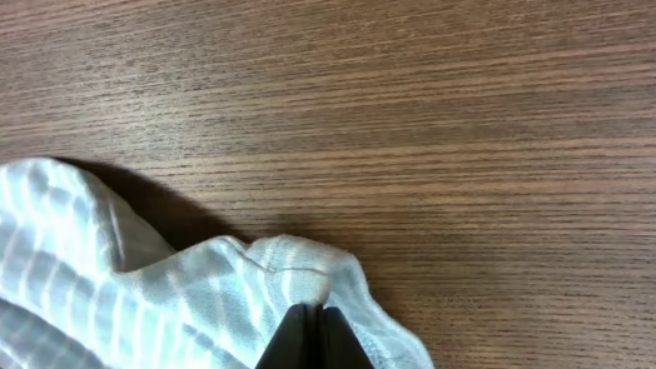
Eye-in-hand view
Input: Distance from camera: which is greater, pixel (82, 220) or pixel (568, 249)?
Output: pixel (82, 220)
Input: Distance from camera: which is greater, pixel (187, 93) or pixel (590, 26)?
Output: pixel (187, 93)
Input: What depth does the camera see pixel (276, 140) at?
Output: 0.138 meters
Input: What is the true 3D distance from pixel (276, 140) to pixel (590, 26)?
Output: 0.099 meters
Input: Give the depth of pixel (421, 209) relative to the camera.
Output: 0.132 meters
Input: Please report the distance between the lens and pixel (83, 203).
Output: 0.149 meters
